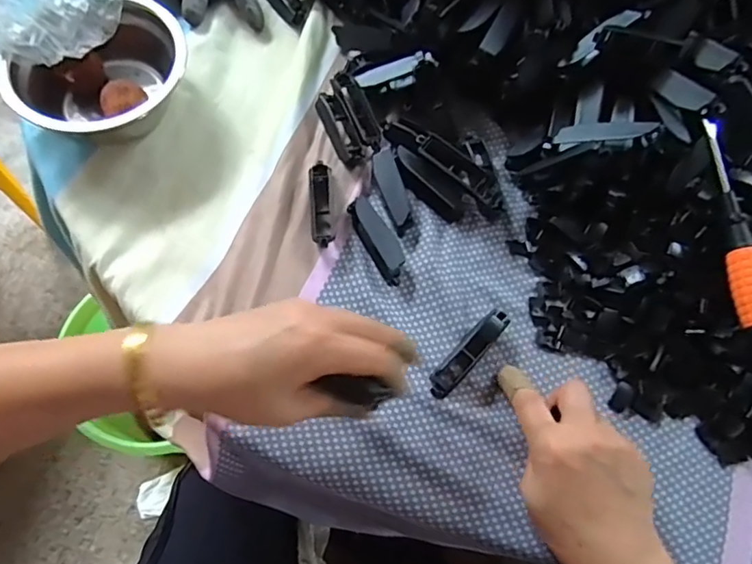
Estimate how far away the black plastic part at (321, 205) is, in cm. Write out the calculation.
Endpoints: (317, 163), (324, 248)
Physical size: about 6.4 cm
Size in the image = sqrt((324 - 317)^2 + (248 - 163)^2) = 85 px
Focal length: about 540 px
Distance from the camera = focal length * physical size / size in the image = 540 * 6.4 / 85 = 40.7 cm
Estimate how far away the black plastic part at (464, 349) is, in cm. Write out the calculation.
Endpoints: (503, 312), (432, 394)
Physical size: about 7.6 cm
Size in the image = sqrt((503 - 432)^2 + (394 - 312)^2) = 108 px
Distance from the camera = focal length * physical size / size in the image = 540 * 7.6 / 108 = 38.0 cm
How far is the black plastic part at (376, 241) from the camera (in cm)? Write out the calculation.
Endpoints: (350, 204), (398, 284)
Physical size: about 6.9 cm
Size in the image = sqrt((398 - 350)^2 + (284 - 204)^2) = 93 px
Distance from the camera = focal length * physical size / size in the image = 540 * 6.9 / 93 = 40.1 cm
